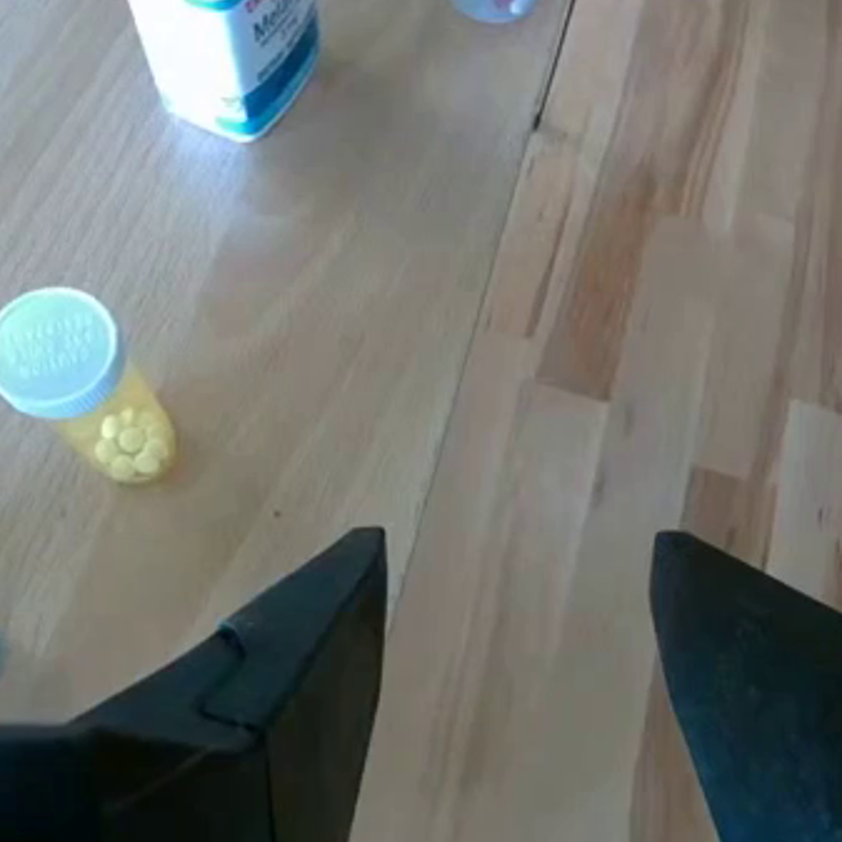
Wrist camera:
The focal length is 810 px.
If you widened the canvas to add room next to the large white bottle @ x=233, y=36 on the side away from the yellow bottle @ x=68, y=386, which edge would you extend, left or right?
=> Right.
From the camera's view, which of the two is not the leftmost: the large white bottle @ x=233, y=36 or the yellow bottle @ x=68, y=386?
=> The large white bottle.
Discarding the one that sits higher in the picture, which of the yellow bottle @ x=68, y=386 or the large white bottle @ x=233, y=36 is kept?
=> The yellow bottle.
